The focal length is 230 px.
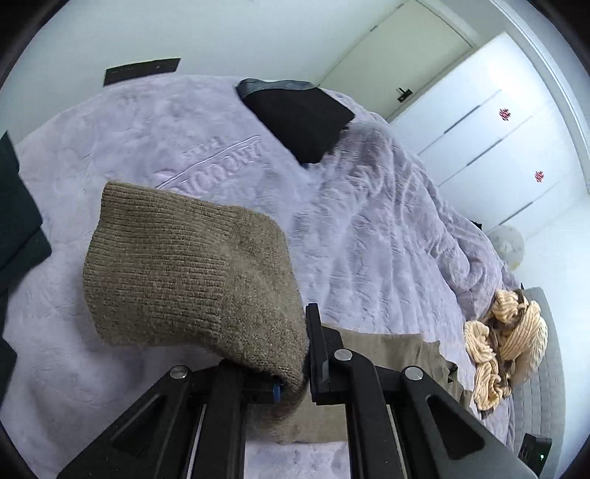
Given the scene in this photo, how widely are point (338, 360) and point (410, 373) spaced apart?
26 mm

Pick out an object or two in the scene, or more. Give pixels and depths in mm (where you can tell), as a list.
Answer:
- ribbed cuff (166,265): 72 mm
- black folded garment (298,118): 383 mm
- cream striped crumpled garment (505,339)

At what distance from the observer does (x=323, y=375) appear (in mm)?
70

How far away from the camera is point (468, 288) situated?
666mm

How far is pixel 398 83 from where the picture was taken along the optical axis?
5.643 ft

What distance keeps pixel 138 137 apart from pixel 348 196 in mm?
322

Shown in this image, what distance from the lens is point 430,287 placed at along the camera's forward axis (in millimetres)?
503

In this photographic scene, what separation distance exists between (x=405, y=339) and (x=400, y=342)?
0.01 m

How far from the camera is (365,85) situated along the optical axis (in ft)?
6.33

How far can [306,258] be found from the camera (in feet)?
0.84

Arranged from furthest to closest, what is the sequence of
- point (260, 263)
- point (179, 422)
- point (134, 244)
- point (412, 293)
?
point (412, 293), point (260, 263), point (134, 244), point (179, 422)

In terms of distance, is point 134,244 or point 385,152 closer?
point 134,244

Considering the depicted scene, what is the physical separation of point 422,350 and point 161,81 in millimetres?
631

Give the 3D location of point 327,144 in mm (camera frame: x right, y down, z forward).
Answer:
(59, -203, 396)

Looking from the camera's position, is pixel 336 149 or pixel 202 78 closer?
pixel 202 78

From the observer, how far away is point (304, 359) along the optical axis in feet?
0.26

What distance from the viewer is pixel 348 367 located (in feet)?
0.22

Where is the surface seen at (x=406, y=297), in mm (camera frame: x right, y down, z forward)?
(211, 89, 394)
